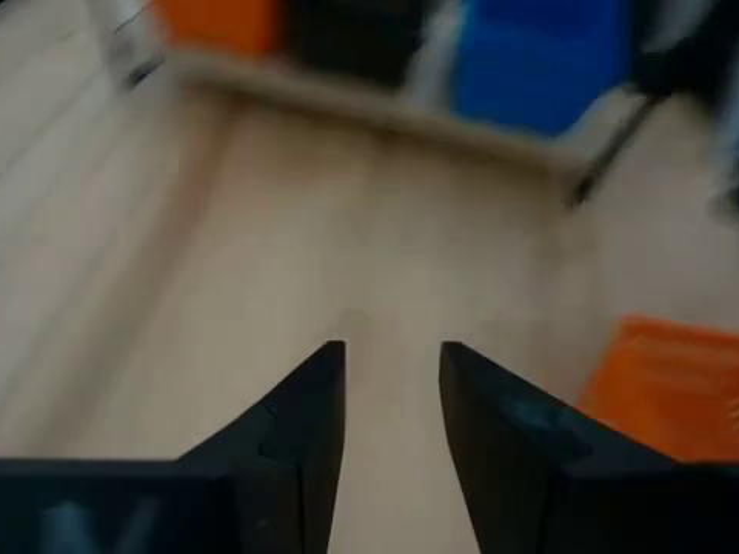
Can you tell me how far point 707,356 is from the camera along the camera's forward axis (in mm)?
303

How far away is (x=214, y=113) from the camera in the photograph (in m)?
0.431

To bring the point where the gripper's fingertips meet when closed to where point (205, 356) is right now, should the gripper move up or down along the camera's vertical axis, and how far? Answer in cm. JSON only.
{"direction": "down", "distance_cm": 2.7}

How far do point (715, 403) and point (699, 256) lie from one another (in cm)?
15.4

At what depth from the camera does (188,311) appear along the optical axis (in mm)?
308

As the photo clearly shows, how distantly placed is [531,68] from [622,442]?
0.336m

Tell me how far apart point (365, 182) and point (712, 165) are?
1.234 feet

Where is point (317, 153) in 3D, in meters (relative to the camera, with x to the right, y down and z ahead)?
(-0.044, -0.105, 0.422)

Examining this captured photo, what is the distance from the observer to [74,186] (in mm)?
354

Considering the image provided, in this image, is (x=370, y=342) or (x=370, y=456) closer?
(x=370, y=456)

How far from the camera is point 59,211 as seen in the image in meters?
0.338

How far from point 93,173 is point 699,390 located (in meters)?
0.447

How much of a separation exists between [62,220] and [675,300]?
0.455 meters

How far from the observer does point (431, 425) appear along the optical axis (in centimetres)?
29.2

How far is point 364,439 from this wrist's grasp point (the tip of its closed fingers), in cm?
18.4

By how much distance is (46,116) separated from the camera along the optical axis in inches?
15.49

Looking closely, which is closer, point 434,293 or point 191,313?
point 191,313

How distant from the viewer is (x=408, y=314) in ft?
1.106

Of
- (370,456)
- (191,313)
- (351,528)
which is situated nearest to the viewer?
(351,528)

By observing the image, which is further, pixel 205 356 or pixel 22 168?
pixel 22 168

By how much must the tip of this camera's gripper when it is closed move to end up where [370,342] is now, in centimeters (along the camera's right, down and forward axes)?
(-0.6, 2.2, 20.9)

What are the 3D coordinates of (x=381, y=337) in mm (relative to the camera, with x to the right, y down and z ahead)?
(7, 39, 322)

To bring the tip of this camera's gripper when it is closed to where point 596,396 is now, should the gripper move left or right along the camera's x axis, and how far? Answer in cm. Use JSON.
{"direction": "right", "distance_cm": 12.9}

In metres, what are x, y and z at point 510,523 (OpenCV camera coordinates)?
(0.020, 0.036, 0.072)

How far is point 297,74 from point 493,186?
0.617 ft

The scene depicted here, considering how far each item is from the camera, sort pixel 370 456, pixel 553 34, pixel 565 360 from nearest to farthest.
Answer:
1. pixel 370 456
2. pixel 565 360
3. pixel 553 34

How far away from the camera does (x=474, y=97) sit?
0.376m
